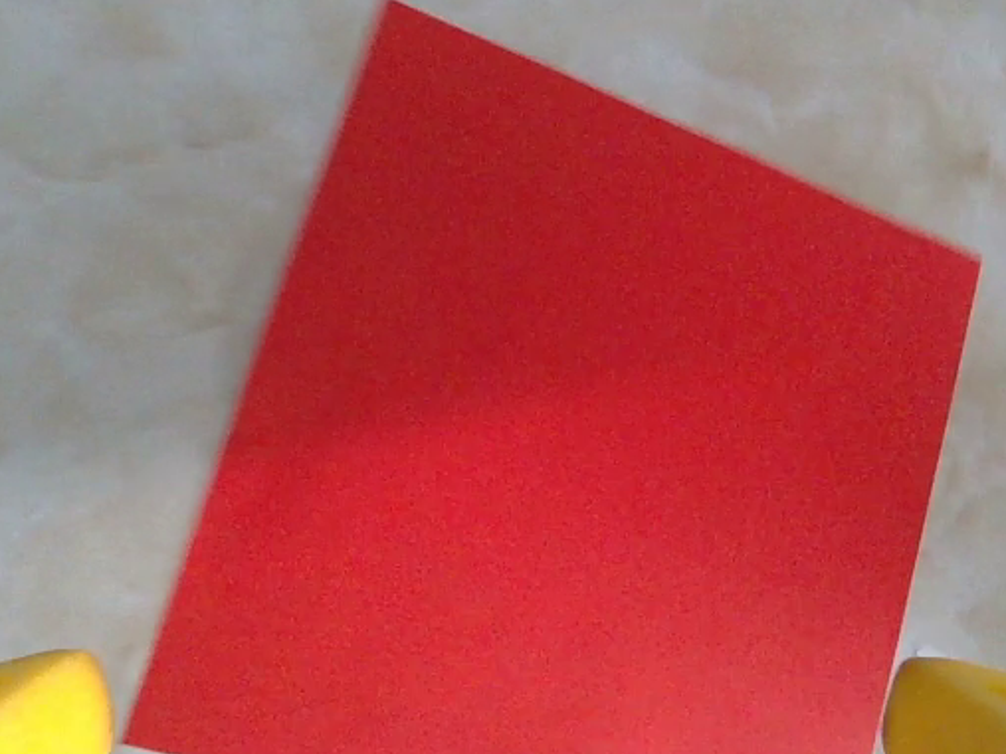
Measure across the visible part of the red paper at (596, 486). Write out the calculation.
Actual span ≈ 19.4 cm
Edge pixels: (253, 369), (905, 593)
Span in pixels = sqrt((905 - 253)^2 + (593 - 369)^2) = 689 px
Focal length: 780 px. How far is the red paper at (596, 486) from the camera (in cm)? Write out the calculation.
Distance = focal length * actual span / span in pixels = 780 * 19.4 / 689 = 22.0 cm
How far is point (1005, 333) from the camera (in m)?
0.242
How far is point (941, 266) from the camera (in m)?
0.238
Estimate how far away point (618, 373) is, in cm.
21.0
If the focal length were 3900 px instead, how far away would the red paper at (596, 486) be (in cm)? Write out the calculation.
Distance = focal length * actual span / span in pixels = 3900 * 19.4 / 689 = 109.8 cm
